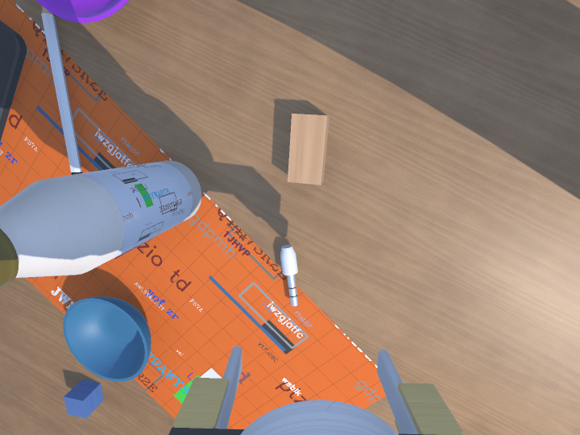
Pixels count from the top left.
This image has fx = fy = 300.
Q: Quick check: how far is the pencil near (61,90) from the bowl near (108,337)?
A: 9.1 in
Q: Find the distance between the bowl near (108,337) and the camera.
A: 12.0 in
Q: How far from the camera would you say the cube near (84,399) is?
A: 12.4 in
Q: farther from camera: the plug near (290,271) or the block near (308,148)?
A: the plug
Q: Taking depth into account, what's the distance between point (248,287) and the plug near (290,271)?
A: 1.9 in
Q: What is the distance between the camera and the bottle near (92,217)?
A: 5.8 in
Q: What's the distance from my viewpoint to the pencil near (61,90)?
A: 9.5 in
Q: Checking: how far is point (378,87) from my camera right now?
A: 8.0 in
